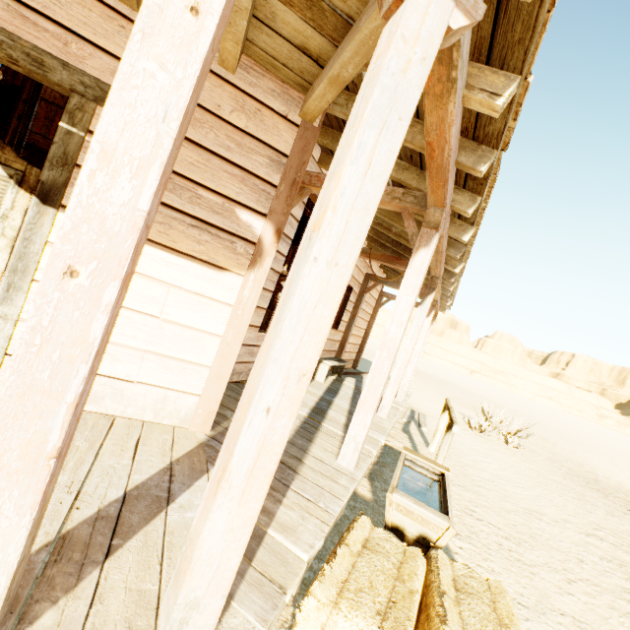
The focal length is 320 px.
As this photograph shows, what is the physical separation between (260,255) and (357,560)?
2.24m

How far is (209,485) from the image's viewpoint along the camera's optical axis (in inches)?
47.9

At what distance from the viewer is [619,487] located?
9602 millimetres

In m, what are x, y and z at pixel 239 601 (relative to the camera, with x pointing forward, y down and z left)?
(1.37, 1.25, 0.33)

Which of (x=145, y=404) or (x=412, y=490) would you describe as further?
(x=412, y=490)

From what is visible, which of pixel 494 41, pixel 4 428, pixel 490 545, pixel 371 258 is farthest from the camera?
pixel 371 258

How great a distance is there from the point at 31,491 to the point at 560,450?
16906 millimetres

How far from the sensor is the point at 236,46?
83.2 inches

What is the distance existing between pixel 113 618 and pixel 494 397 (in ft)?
132

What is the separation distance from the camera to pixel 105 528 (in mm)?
1486

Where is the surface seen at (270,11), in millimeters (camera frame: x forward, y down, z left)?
(1969, -1898, 280)

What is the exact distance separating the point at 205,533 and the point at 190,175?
91.0 inches

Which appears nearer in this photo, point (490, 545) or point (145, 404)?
point (145, 404)

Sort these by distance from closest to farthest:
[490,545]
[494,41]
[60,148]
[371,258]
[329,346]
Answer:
[494,41] → [60,148] → [490,545] → [371,258] → [329,346]

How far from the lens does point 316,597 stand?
1551 mm

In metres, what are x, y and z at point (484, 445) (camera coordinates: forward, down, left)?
(8.47, 3.51, -4.57)

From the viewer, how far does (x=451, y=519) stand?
2.69m

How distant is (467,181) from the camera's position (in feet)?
9.43

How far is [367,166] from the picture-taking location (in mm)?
1115

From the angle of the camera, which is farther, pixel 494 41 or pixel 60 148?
pixel 60 148

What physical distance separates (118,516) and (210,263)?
67.9 inches

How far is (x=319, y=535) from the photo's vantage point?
1973 millimetres

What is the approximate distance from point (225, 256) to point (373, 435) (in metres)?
3.15
